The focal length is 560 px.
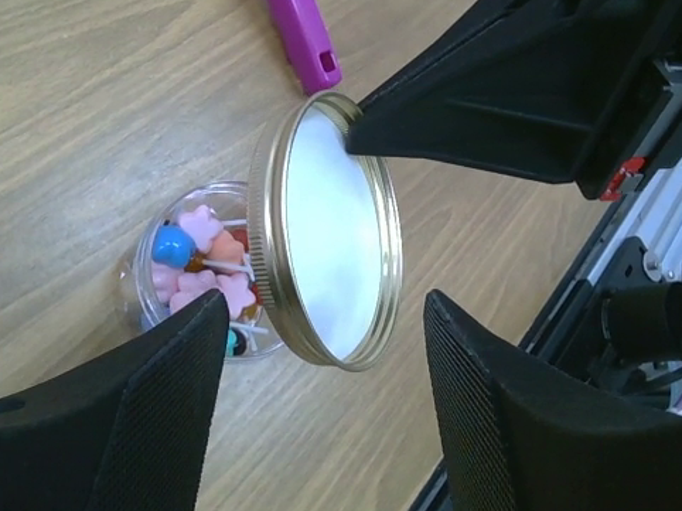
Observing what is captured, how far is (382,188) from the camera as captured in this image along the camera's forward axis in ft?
0.666

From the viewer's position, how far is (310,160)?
0.171 meters

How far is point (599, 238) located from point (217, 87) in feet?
1.196

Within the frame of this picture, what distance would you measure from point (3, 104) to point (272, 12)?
164 mm

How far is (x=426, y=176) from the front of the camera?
1.323 feet

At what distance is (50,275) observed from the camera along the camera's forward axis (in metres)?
0.261

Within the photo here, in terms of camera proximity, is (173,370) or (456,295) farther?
(456,295)

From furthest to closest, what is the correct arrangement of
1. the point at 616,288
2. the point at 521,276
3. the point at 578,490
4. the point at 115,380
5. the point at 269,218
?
the point at 616,288
the point at 521,276
the point at 269,218
the point at 115,380
the point at 578,490

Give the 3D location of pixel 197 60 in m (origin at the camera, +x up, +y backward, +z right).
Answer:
(0.116, -0.323, -0.085)

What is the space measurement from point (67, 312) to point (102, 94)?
0.115m

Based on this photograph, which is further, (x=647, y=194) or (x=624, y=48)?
(x=647, y=194)

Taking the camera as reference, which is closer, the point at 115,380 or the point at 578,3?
the point at 115,380

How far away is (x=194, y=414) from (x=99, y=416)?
1.79 inches

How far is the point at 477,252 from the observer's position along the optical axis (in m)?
0.416

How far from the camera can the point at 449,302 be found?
0.135 m

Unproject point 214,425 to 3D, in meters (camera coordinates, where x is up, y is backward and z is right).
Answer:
(-0.087, -0.288, -0.065)

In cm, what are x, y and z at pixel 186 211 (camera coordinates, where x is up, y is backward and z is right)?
(2.4, -29.8, -8.3)

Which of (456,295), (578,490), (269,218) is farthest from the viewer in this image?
(456,295)

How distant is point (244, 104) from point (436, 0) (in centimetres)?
21.7

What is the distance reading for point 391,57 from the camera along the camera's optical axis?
1.340ft

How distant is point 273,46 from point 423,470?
28.7 cm

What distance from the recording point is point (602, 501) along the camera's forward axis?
54 millimetres

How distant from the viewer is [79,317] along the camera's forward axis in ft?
0.868
